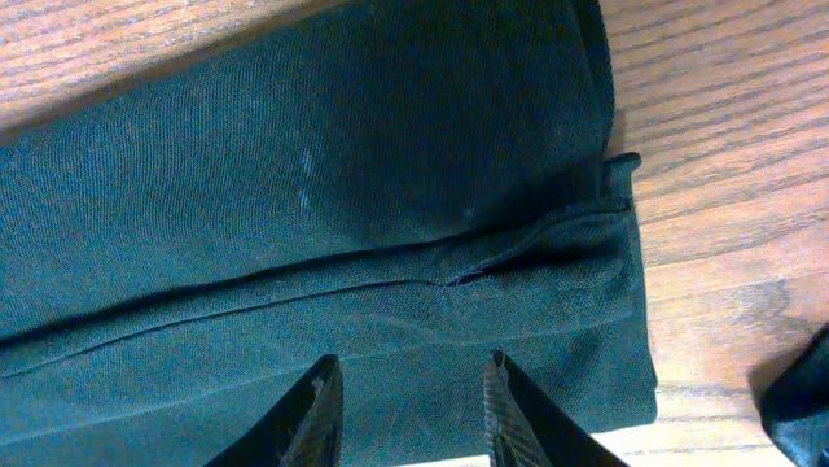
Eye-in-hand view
How far up or down in the gripper frame must the TCP shift to be aligned with the black fabric at (795, 397) in mm? Answer: Down 48 mm.
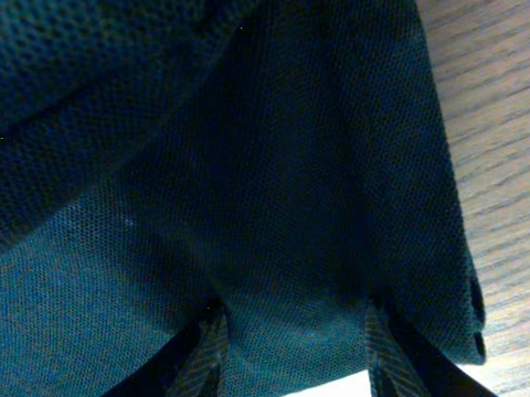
How far up or down in the gripper frame must the TCP shift to be aligned with the fabric at (197, 159) in mm? Answer: Up 46 mm.
